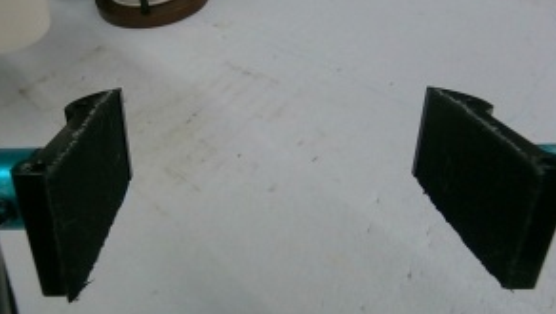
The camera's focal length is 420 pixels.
[request] I need to know which is nearer the camera, the bare mat at (x=294, y=59) or the spot at (x=465, y=250).
[reply] The spot at (x=465, y=250), by the look of it.
[request] What's farther from the viewpoint: the spot at (x=225, y=145) or the spot at (x=29, y=58)?
[reply] The spot at (x=29, y=58) is more distant.
[request] I wonder if the spot at (x=280, y=40) is further away from the camera than the spot at (x=486, y=208).
[reply] yes
[request] Next: the spot at (x=317, y=92) or the spot at (x=408, y=271), which is closer to the camera?
[reply] The spot at (x=408, y=271) is closer to the camera.
